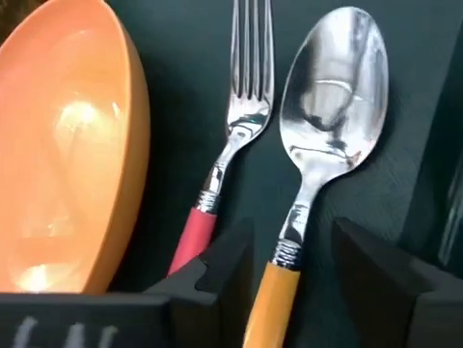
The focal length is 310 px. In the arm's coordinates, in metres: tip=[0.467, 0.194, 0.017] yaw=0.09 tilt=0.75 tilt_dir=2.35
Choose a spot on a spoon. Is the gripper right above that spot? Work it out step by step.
Spoon: at (334, 101)
Where the gripper would land: (302, 228)
Error right in the image ≈ 0.015 m
Error up in the image ≈ 0.046 m
Image right, in the arm's axes = (cos(yaw), sin(yaw)) = (cos(0.09), sin(0.09)) = (0.996, 0.090)
Image up, in the arm's axes = (-sin(yaw), cos(yaw)) = (-0.090, 0.996)
Move = error right * image right + error up * image up = 0.015 * (0.996, 0.090) + 0.046 * (-0.090, 0.996) = (0.011, 0.047) m
Target = tip + move = (0.467, 0.194) + (0.011, 0.047) = (0.478, 0.241) m
Distance to move = sqrt(0.011^2 + 0.047^2) = 0.048 m
Lined up (within 0.02 m)? 0.048 >= 0.02, so no
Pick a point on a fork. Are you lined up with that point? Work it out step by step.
Fork: at (251, 101)
Where the gripper would land: (302, 228)
Error right in the image ≈ -0.028 m
Error up in the image ≈ 0.060 m
Image right, in the arm's axes = (cos(yaw), sin(yaw)) = (cos(0.09), sin(0.09)) = (0.996, 0.090)
Image up, in the arm's axes = (-sin(yaw), cos(yaw)) = (-0.090, 0.996)
Move = error right * image right + error up * image up = -0.028 * (0.996, 0.090) + 0.060 * (-0.090, 0.996) = (-0.033, 0.057) m
Target = tip + move = (0.467, 0.194) + (-0.033, 0.057) = (0.434, 0.251) m
Distance to move = sqrt((-0.033)^2 + 0.057^2) = 0.066 m
Lined up (within 0.02 m)? 0.066 >= 0.02, so no
